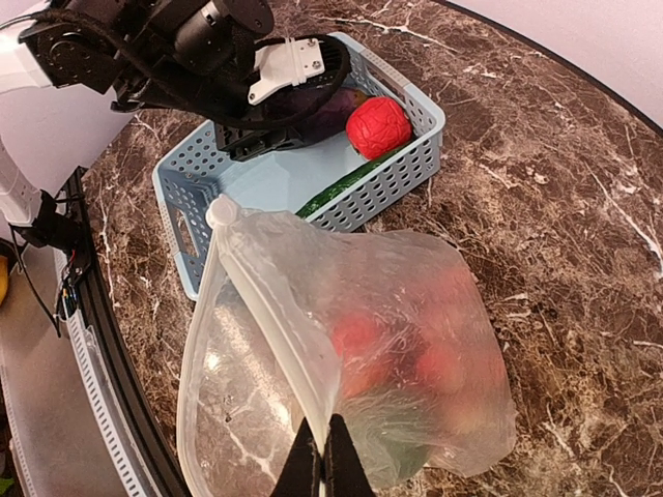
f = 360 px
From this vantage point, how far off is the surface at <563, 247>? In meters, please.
0.291
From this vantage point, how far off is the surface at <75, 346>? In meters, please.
0.491
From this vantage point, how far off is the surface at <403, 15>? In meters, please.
0.463
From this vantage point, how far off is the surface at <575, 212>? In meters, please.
0.295
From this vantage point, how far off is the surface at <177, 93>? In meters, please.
0.242
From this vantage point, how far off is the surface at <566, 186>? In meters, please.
0.306
